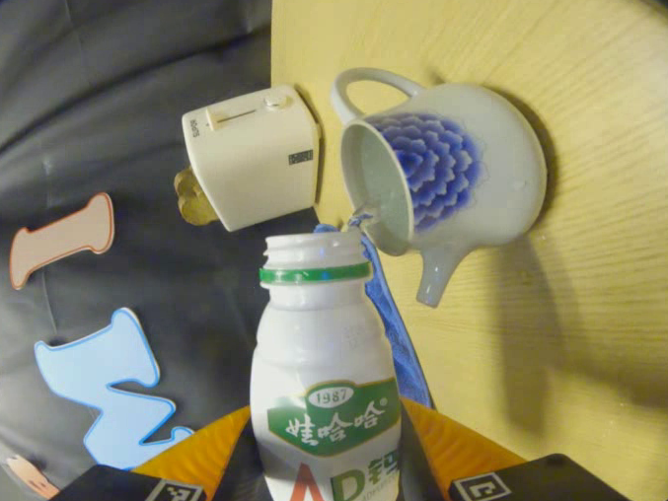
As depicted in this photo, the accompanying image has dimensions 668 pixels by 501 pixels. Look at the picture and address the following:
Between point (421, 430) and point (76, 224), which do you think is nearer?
point (421, 430)

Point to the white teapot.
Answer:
(476, 175)

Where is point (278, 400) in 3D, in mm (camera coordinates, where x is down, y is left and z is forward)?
(51, 16, 84)

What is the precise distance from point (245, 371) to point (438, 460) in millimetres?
478

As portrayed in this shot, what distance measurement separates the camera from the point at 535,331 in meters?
0.16

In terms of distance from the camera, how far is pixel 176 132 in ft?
1.74

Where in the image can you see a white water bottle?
(329, 401)

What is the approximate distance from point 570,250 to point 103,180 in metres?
0.73

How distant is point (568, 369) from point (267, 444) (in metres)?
0.16

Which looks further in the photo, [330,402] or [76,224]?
[76,224]

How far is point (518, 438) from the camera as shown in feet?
0.61

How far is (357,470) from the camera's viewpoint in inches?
3.10

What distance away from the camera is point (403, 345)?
37.7cm

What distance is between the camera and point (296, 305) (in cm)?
9.0

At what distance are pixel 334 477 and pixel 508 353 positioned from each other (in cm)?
16.4

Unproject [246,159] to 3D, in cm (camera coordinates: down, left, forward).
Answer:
(-12.1, 10.0, 34.1)

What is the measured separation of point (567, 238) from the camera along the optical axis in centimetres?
11.6

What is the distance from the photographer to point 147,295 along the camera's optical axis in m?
0.48

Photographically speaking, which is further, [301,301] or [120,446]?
[120,446]
